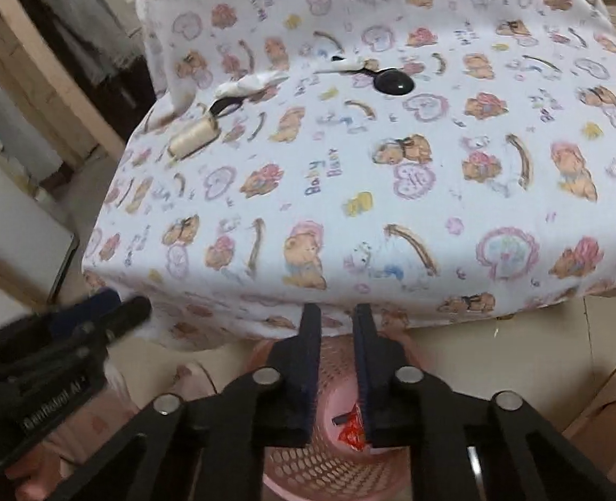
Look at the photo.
The depth of the crumpled white tissue located at <253, 83> is 0.289 metres.
From where the picture was taken, point <264, 424> is about 0.070 metres away.
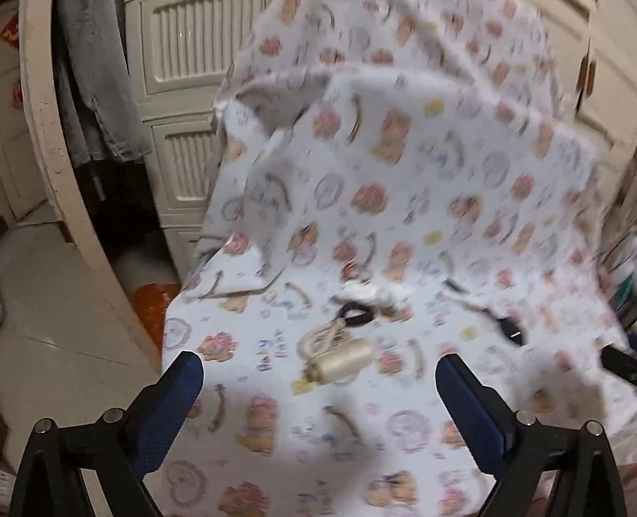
The depth of the printed sheet located at <413, 194> is 0.253 metres.
From where the picture was taken, point <452, 317> is about 0.266 metres away.
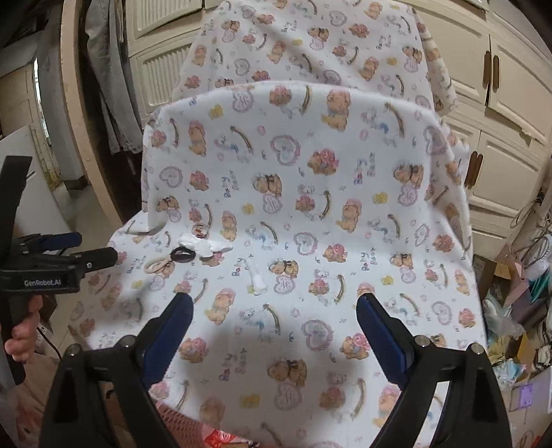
The depth of point <263, 227> is 0.304 metres.
From where the picture was taken, the small twisted white paper scrap located at <257, 276> is about 0.265 metres away.
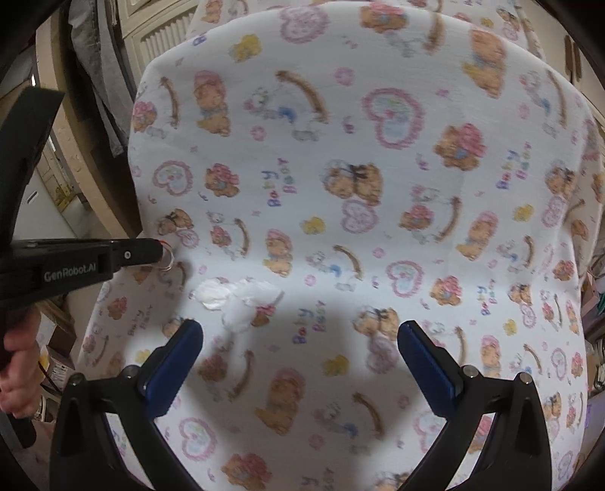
The depth of the tissue located at <235, 298> is 0.179 metres.
From where the picture was taken, point <374, 75> is about 0.087 metres away.
